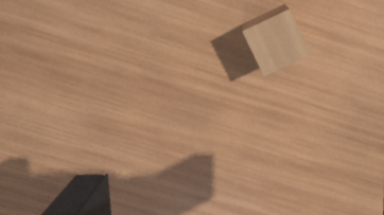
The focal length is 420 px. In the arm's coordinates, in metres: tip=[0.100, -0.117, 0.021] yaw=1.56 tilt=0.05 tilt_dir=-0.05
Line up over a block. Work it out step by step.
Block: pixel (275, 39)
Going straight down, the gripper lands at: (245, 102)
Error right in the image ≈ 0.013 m
Error up in the image ≈ 0.034 m
Image right, in the arm's axes = (cos(yaw), sin(yaw)) = (cos(1.56), sin(1.56)) = (0.011, 1.000)
Image up, in the arm's axes = (-sin(yaw), cos(yaw)) = (-1.000, 0.011)
Move = error right · image right + error up · image up = 0.013 · (0.011, 1.000) + 0.034 · (-1.000, 0.011) = (-0.034, 0.013) m
Goal = tip + move = (0.100, -0.117) + (-0.034, 0.013) = (0.066, -0.104) m
Length of the move = √((-0.034)² + 0.013²) = 0.036 m
Already lined up (within 0.02 m)? 0.036 ≥ 0.02, so no
